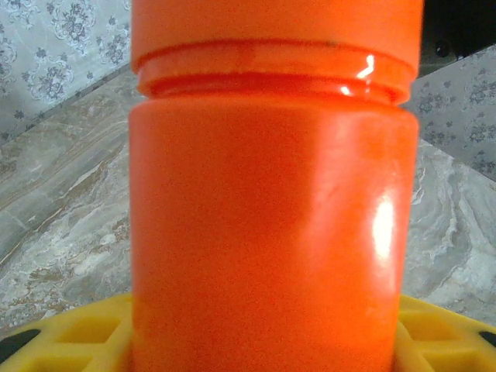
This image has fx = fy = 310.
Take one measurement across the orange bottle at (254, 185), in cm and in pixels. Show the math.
Real size ~ 5.3 cm
Endpoints: (130, 185), (412, 185)
Size in pixels = 412 - 130 = 282 px
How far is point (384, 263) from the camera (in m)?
0.054
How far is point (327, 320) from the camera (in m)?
0.051
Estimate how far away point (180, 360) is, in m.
0.054
